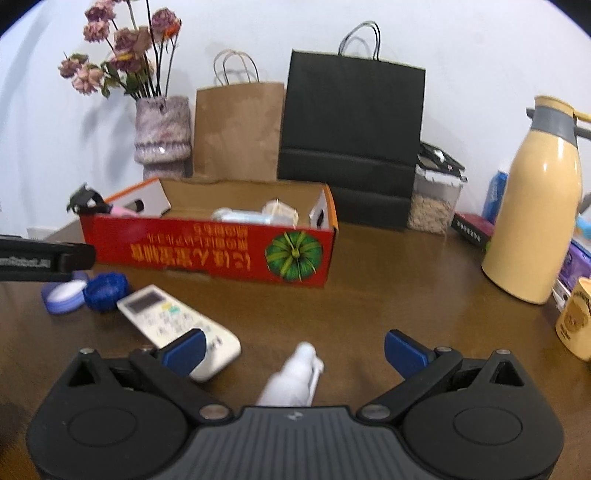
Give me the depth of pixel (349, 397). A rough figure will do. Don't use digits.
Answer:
Seven inches
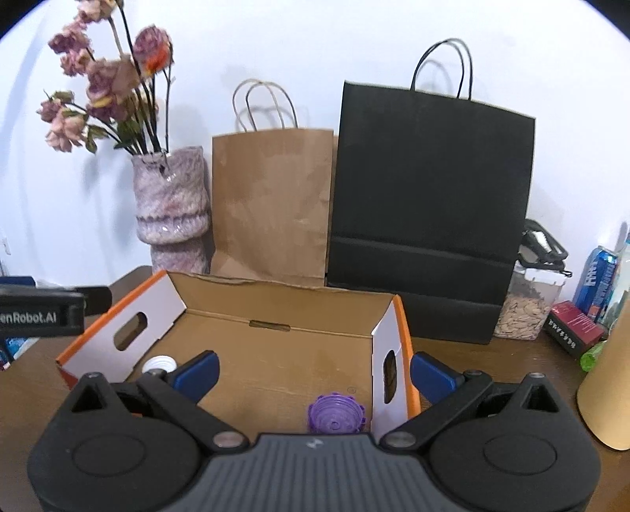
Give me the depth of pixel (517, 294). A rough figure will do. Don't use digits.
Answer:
Fourteen inches
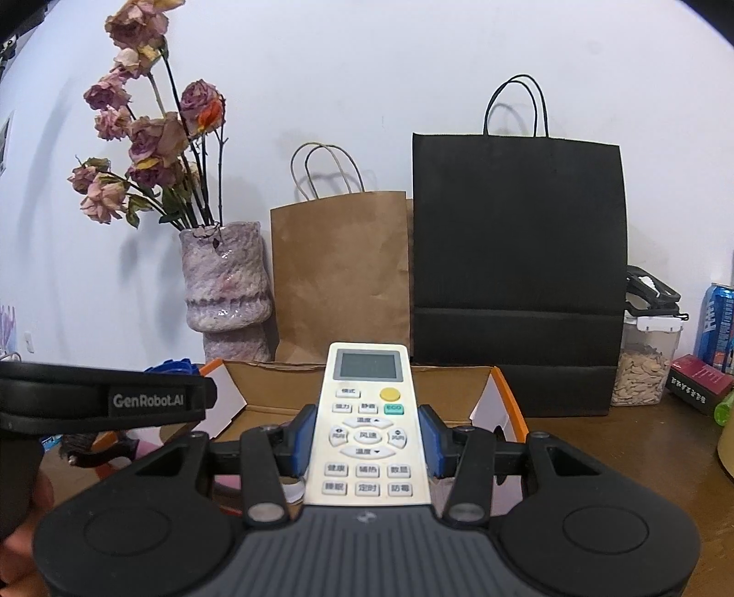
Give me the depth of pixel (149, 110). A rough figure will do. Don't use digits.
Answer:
Nineteen inches
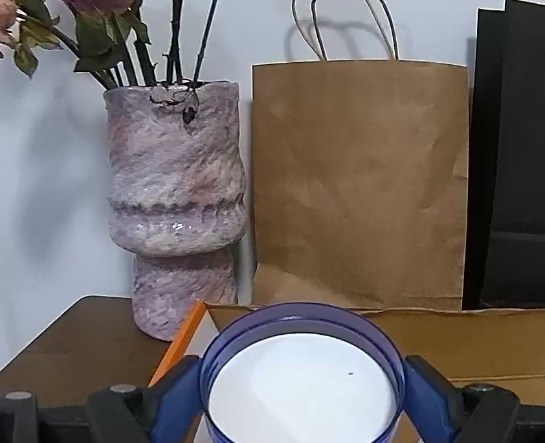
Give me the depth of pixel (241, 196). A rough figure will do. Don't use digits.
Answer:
Seventeen inches
